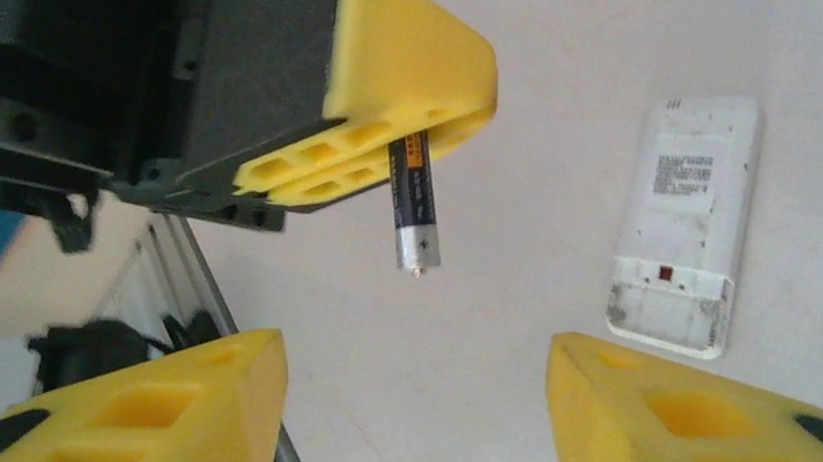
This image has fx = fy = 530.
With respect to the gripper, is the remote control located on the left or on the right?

right

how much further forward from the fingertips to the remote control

0.143 metres

